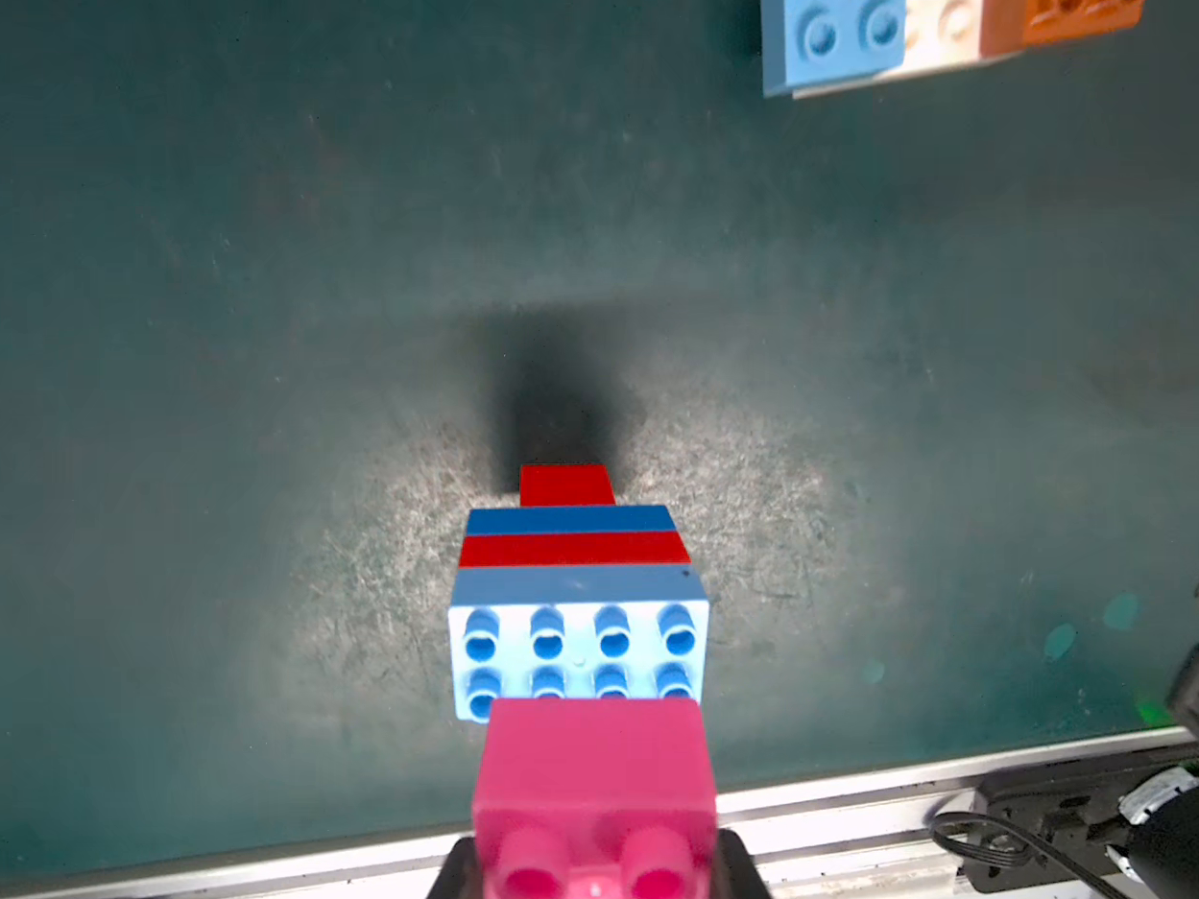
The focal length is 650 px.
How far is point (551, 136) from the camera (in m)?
0.200
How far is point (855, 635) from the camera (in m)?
0.275
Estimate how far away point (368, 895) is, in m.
0.310
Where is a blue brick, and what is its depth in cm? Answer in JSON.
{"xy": [829, 2], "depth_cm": 16.4}
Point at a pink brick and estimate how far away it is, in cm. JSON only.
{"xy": [592, 790], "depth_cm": 8.7}
